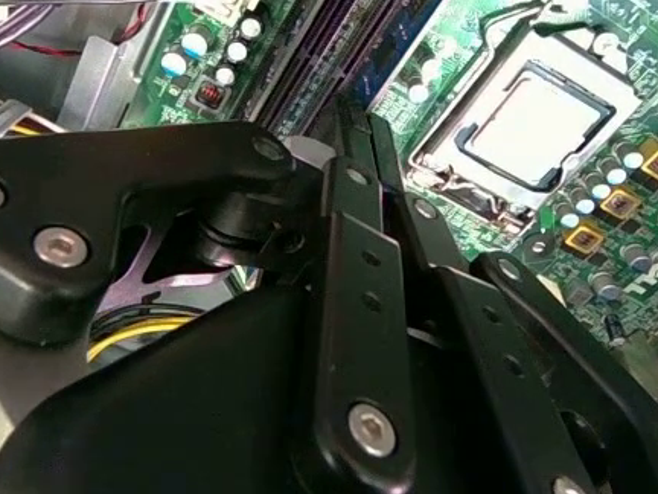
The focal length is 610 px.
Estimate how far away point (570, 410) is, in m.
0.100
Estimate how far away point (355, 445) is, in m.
0.062
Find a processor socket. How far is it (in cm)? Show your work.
Location: (539, 104)
Opposite edges: (477, 211), (584, 30)
Apparent size = √((584 − 477)² + (211 − 30)²) = 210 px
Real size ≈ 7.0 cm
Distance from the camera = focal length × real size ÷ apparent size = 610 × 7.0 ÷ 210 = 20.3 cm
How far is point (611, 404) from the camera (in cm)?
9.5
